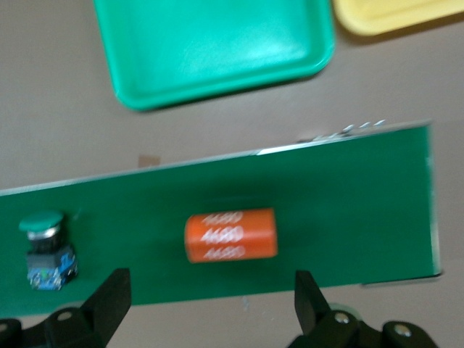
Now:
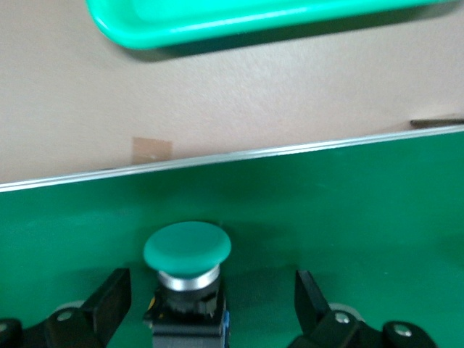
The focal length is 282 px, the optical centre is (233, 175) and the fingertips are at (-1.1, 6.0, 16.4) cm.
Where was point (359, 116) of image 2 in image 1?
[266, 138]
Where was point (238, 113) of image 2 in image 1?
[196, 139]
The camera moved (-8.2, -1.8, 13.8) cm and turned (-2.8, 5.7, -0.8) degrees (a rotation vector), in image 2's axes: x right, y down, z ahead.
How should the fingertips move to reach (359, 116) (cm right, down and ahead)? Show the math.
Same point in image 1: (266, 138)
Lens distortion: small
With the camera's turn undone = (266, 138) rotated by (2.8, -5.7, 0.8) degrees = (239, 124)
Disparity in x = 239 - 359 = -120 px
Pixels from centre = 239 - 233 = 6 px
Depth = (focal length × move right - pixels from centre × move ahead) / disparity = (282 × (-8.2) - 6 × 13.8) / (-120) = (-2312.4 - 82.8) / (-120) = -2395.2 / (-120) = 20.0 cm
Right of the camera = (x - centre x) × depth / focal length = (359 - 233) × 20.0 / 282 = 8.9 cm
Down from the camera = (y - centre y) × depth / focal length = (116 - 175) × 20.0 / 282 = -4.2 cm
Offset = (right, down, depth) - fingertips = (8.9, -4.2, 20.0) - (-1.1, 6.0, 16.4) = (10.0, -10.2, 3.6) cm
Would closing now pinch that exact spot? no
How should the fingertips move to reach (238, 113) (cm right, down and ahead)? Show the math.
Same point in image 1: (196, 139)
Lens distortion: small
With the camera's turn undone = (196, 139) rotated by (2.8, -5.7, 0.8) degrees = (167, 123)
Disparity in x = 167 - 238 = -71 px
Pixels from centre = 167 - 233 = -66 px
Depth = (focal length × move right - pixels from centre × move ahead) / disparity = (282 × (-8.2) - (-66) × 13.8) / (-71) = (-2312.4 - (-910.8)) / (-71) = -1401.6 / (-71) = 19.7 cm
Right of the camera = (x - centre x) × depth / focal length = (238 - 233) × 19.7 / 282 = 0.3 cm
Down from the camera = (y - centre y) × depth / focal length = (113 - 175) × 19.7 / 282 = -4.3 cm
Offset = (right, down, depth) - fingertips = (0.3, -4.3, 19.7) - (-1.1, 6.0, 16.4) = (1.4, -10.3, 3.3) cm
Would closing now pinch that exact spot? no
